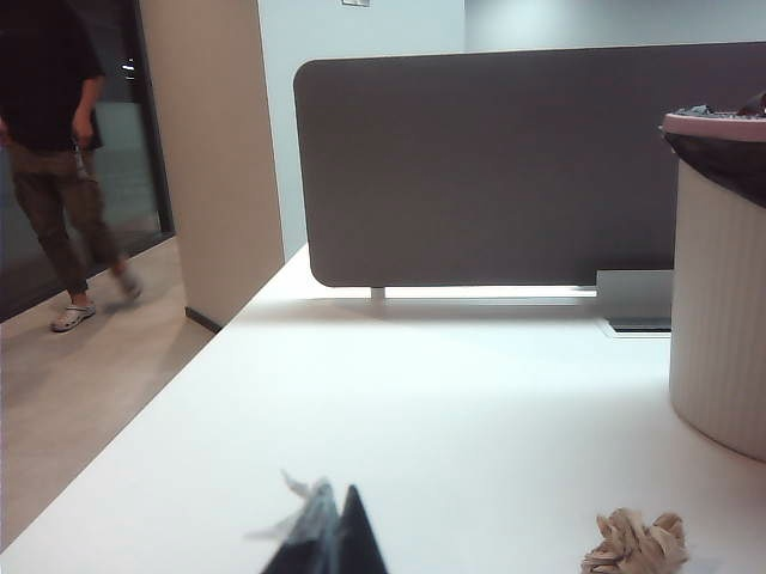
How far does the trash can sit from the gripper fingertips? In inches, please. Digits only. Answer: 16.7
